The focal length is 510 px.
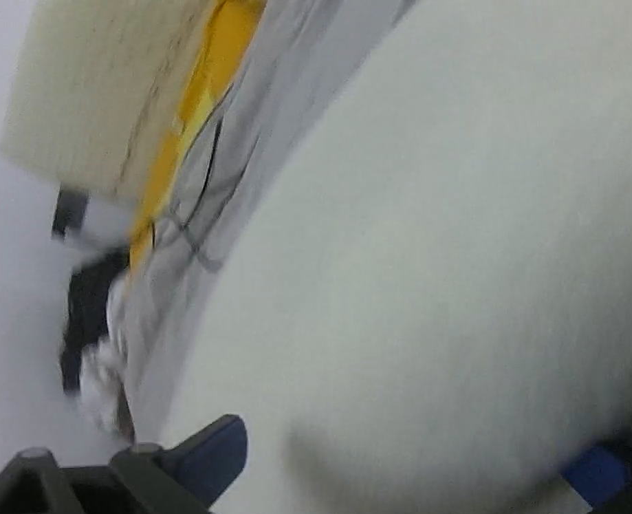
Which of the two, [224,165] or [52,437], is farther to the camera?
[52,437]

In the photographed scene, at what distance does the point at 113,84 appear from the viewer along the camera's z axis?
1.014m

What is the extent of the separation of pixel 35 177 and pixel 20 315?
16.67 inches

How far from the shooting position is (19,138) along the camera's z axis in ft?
3.495

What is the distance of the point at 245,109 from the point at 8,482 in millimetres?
609

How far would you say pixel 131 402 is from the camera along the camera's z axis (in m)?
0.844

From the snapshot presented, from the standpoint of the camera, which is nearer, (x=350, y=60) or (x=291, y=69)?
(x=350, y=60)

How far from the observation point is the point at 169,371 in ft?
2.184

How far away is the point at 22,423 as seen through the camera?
1104 millimetres

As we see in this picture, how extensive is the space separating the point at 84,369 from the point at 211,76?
0.730 metres

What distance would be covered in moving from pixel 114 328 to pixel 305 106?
84.2 cm

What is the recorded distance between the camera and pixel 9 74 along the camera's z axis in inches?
40.73

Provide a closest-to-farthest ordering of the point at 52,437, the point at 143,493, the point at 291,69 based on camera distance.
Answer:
the point at 143,493
the point at 291,69
the point at 52,437

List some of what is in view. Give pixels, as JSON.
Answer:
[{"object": "garment", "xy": [531, 218]}]

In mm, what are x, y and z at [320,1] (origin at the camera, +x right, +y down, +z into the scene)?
(-4, -287, 523)

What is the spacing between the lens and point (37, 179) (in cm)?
121.6

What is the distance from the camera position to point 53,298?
1.449m

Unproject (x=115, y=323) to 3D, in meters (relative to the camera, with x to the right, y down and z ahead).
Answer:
(-0.477, 0.146, 1.125)
